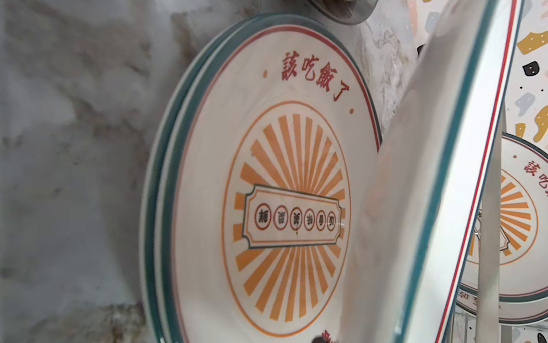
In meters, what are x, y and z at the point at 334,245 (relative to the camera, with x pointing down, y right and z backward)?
(0.048, 0.043, -0.228)

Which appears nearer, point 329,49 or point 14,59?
point 14,59

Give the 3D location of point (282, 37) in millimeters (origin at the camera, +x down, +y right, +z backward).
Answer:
(-60, 5, -163)

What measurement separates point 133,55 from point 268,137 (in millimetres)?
67

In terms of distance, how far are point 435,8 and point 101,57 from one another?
472mm

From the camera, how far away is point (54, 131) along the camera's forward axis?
4.69 inches

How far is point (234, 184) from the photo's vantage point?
158 mm

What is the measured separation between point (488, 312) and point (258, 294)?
0.155 metres

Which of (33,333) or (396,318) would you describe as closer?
(396,318)

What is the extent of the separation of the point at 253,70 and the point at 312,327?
0.142m

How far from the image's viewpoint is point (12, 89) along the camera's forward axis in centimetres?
11.1

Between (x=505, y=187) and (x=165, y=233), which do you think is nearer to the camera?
(x=165, y=233)

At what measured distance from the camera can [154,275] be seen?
11.4 centimetres

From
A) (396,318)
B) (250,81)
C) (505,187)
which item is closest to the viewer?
(396,318)

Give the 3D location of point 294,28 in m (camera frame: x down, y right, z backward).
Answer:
(-0.066, 0.011, -0.167)

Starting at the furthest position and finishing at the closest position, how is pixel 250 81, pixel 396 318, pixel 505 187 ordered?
pixel 505 187
pixel 250 81
pixel 396 318

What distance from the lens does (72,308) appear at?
0.401 ft

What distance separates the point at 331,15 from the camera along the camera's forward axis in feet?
0.671

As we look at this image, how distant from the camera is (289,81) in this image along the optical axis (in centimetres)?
18.4

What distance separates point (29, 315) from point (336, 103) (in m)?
0.172

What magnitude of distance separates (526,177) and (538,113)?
0.772 ft

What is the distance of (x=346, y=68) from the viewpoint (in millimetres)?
213

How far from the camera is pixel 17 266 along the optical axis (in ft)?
0.368
